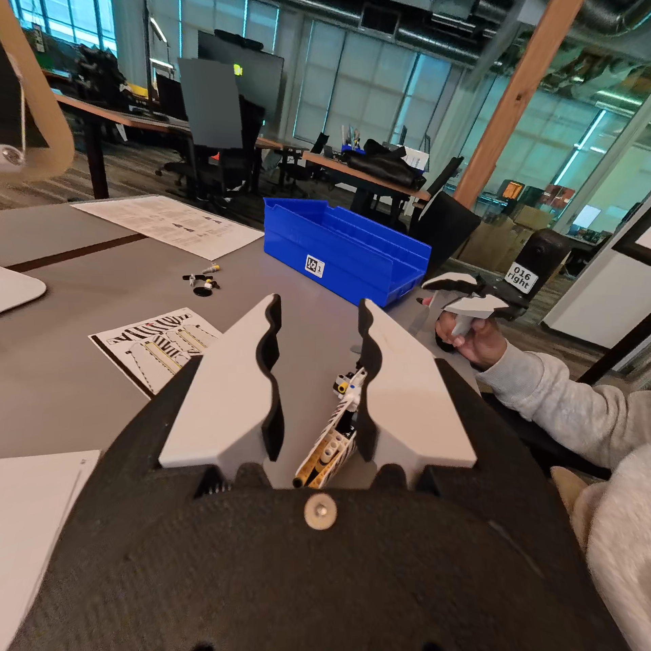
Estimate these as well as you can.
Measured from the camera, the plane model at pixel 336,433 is 0.21 m away.
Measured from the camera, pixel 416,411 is 0.07 m away.
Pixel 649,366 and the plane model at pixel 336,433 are 3.38 m apart.
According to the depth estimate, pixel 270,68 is 4.90 m from the camera.
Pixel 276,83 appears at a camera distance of 5.00 m.
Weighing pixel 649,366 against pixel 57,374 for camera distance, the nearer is pixel 57,374.
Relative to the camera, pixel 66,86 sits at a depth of 1.77 m.
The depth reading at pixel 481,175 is 2.34 m.
